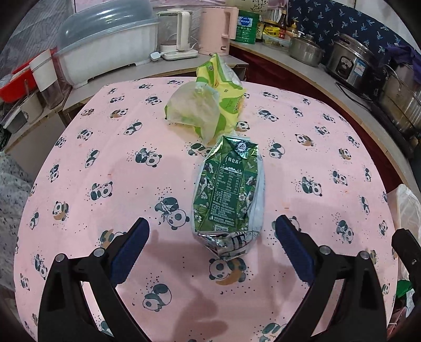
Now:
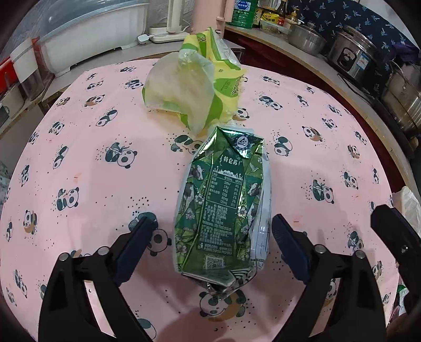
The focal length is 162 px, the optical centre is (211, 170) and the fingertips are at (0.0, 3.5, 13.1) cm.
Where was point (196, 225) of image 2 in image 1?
[208, 203]
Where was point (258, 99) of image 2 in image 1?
[257, 113]
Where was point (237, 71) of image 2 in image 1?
[239, 90]
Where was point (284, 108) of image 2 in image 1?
[280, 119]
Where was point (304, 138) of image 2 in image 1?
[296, 144]
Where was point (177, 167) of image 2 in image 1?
[193, 166]
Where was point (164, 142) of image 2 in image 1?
[182, 148]
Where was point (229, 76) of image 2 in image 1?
[232, 95]
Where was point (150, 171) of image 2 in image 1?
[172, 169]
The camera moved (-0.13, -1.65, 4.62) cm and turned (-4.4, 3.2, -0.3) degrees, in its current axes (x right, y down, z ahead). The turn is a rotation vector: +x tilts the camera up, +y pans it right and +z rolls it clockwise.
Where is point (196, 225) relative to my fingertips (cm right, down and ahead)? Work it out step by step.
Match in image 1: (208, 203)
Lens distortion: small
Without the rotation = (208, 203) rotated by (4.4, -3.2, 0.3) degrees = (199, 190)
Disparity in y = 190 − 225 = -35 px
Pixels from centre = 190 − 170 = 20 px
Depth = (focal length × move down − pixels from centre × move ahead) / disparity = (162 × (-1.65) − 20 × 4.62) / (-35) = (-267.3 − 92.4) / (-35) = -359.7 / (-35) = 10.3 cm
Right of the camera = (x − centre x) × depth / focal length = (196 − 211) × 10.3 / 162 = -1.0 cm
Down from the camera = (y − centre y) × depth / focal length = (225 − 170) × 10.3 / 162 = 3.5 cm
Offset = (right, down, depth) − fingertips = (-1.0, 3.5, 10.3) − (0.0, 3.5, 13.1) = (-1.0, 0.0, -2.8) cm
Would closing now pinch that exact spot? maybe
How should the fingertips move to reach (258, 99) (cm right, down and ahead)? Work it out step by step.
Match in image 1: (257, 113)
Lens distortion: too large to triangulate
Depth ≈ 21.8 cm
Right of the camera ≈ 7.0 cm
Down from the camera ≈ -10.7 cm
Offset = (right, down, depth) − fingertips = (7.0, -10.7, 21.8) − (0.0, 3.5, 13.1) = (7.0, -14.2, 8.7) cm
Would closing now pinch that exact spot? no
